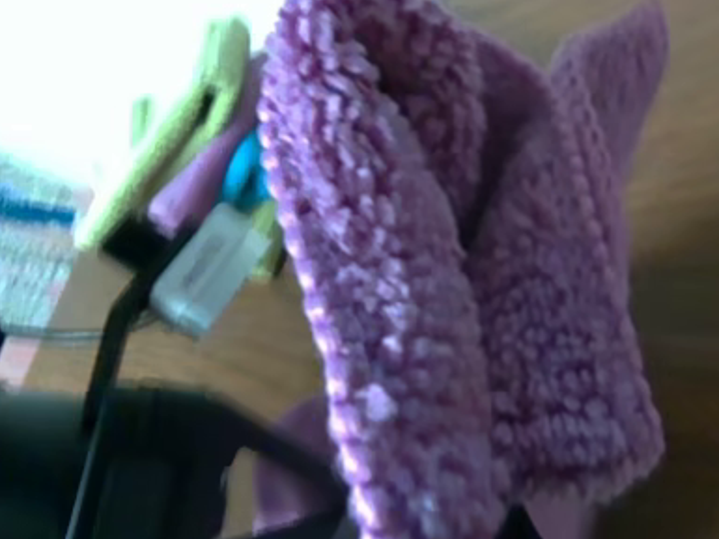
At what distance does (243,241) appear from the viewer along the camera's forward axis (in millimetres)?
222

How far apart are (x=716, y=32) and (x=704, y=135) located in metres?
0.042

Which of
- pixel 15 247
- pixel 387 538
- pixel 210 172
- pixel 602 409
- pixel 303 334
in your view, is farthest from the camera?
pixel 15 247

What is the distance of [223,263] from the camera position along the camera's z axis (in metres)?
0.218

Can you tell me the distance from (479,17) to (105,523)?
28.9 cm

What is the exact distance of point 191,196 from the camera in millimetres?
373

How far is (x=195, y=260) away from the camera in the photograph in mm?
216

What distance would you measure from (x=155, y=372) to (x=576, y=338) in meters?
0.463

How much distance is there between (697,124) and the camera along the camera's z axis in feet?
0.625

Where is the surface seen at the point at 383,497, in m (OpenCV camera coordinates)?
(0.003, 0.024, 0.066)

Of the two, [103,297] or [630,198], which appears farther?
[103,297]

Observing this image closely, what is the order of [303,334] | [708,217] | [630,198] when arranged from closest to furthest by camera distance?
[708,217], [630,198], [303,334]

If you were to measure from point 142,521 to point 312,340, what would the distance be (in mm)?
164

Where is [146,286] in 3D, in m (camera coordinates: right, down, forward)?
(-0.070, 0.005, 0.211)

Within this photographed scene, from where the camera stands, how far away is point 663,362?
17.1 centimetres

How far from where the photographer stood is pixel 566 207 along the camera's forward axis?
0.088 m

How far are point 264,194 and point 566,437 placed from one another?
329mm

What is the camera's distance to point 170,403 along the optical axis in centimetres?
18.0

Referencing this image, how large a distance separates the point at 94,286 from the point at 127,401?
0.666 metres

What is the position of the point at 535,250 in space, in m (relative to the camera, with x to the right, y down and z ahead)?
(0.026, -0.003, 0.087)

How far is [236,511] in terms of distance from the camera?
0.328 m

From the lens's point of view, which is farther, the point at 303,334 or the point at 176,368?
the point at 176,368

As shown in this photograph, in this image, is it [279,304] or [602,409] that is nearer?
[602,409]
